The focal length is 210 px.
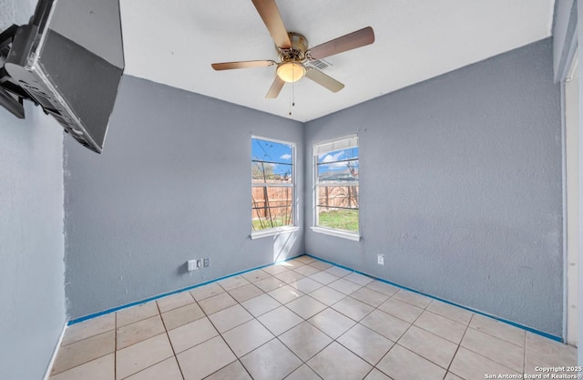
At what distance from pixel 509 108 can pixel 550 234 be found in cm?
116

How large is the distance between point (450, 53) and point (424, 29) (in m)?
0.52

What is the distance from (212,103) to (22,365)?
278 cm

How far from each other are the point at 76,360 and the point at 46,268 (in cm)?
76

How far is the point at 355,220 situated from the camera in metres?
3.33

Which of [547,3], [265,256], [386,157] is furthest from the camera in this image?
[265,256]

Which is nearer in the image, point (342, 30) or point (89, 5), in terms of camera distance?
point (89, 5)

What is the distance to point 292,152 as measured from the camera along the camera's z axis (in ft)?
12.9

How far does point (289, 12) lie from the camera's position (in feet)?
4.94

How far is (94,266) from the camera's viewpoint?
2127 mm

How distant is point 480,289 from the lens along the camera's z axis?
2.11m

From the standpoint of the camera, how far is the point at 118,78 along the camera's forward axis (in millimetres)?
1202

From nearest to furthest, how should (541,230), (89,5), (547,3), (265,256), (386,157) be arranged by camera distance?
(89,5), (547,3), (541,230), (386,157), (265,256)

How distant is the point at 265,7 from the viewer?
1201mm

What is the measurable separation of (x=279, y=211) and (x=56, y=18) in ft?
10.9

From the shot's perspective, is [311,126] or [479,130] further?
[311,126]

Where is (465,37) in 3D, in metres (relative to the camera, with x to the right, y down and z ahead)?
(1.48, -1.29, 1.79)

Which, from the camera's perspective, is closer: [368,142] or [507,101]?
[507,101]

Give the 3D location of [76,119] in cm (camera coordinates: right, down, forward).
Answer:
(-88, -29, 87)

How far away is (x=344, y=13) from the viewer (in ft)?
5.05

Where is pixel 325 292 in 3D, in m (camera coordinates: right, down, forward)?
(0.42, 1.27, 2.62)

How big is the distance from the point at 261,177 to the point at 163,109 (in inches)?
63.9

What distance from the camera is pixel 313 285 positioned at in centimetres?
279
